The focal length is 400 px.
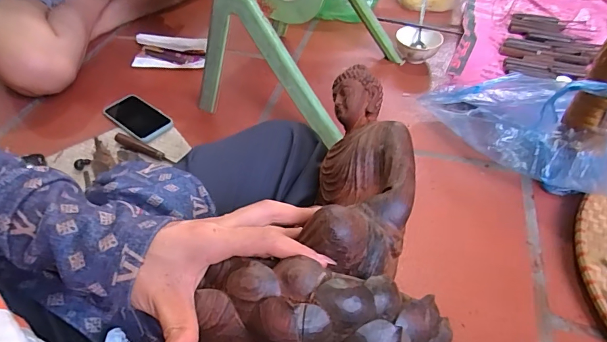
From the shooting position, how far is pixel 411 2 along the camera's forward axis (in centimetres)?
109.4

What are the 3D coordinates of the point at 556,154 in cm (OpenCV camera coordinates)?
(39.1, -2.6, 61.1)

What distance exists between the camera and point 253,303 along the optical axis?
0.24m

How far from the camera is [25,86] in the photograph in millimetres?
786

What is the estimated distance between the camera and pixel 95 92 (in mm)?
900

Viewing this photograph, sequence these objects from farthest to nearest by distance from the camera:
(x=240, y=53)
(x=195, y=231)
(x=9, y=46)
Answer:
(x=240, y=53)
(x=9, y=46)
(x=195, y=231)

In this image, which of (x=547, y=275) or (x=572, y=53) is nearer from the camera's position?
(x=547, y=275)

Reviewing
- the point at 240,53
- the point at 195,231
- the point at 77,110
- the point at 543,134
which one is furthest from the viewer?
the point at 240,53

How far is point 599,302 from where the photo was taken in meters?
0.52

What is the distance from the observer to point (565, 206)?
0.65 metres

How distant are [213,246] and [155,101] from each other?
69.4 cm

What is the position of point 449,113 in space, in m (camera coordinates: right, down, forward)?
(0.286, -0.111, 0.773)

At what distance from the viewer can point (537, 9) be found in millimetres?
1045

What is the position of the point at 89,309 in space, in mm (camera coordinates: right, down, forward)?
(-159, 103, 294)

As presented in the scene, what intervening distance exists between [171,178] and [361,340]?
0.25 metres

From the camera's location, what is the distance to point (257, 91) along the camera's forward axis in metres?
0.86

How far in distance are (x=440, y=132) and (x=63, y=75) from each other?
76.8 cm

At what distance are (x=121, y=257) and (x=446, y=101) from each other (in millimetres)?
690

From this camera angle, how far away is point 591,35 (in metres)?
0.95

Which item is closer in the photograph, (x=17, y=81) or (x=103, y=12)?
(x=17, y=81)

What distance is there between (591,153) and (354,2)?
1.824 ft

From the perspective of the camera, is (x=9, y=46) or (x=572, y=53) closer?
(x=9, y=46)
